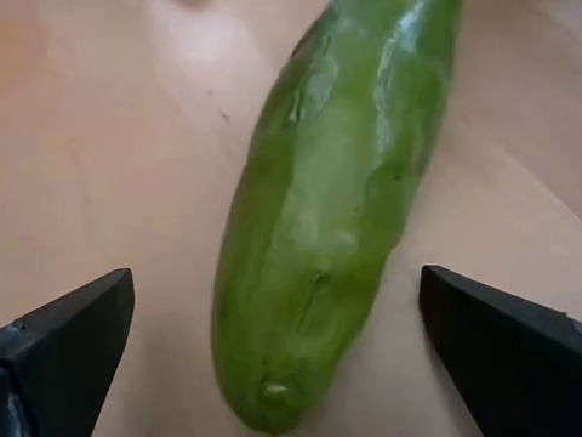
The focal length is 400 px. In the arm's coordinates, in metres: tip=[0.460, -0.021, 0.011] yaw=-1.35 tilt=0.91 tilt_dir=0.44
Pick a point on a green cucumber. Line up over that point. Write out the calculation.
Green cucumber: at (337, 206)
Going straight down, the gripper lands at: (278, 287)
Offset right in the picture ≈ 0.018 m
Offset up in the picture ≈ 0.011 m
Picture right, in the arm's axes = (cos(yaw), sin(yaw)) = (cos(-1.35), sin(-1.35)) = (0.219, -0.976)
Picture up, in the arm's axes = (-sin(yaw), cos(yaw)) = (0.976, 0.219)
Move = offset right × picture right + offset up × picture up = 0.018 × (0.219, -0.976) + 0.011 × (0.976, 0.219) = (0.015, -0.015) m
Target = tip + move = (0.460, -0.021) + (0.015, -0.015) = (0.475, -0.036) m
Length of the move = √(0.015² + (-0.015)²) = 0.021 m
Lined up before moving (within 0.02 m)? 0.021 ≥ 0.02, so no
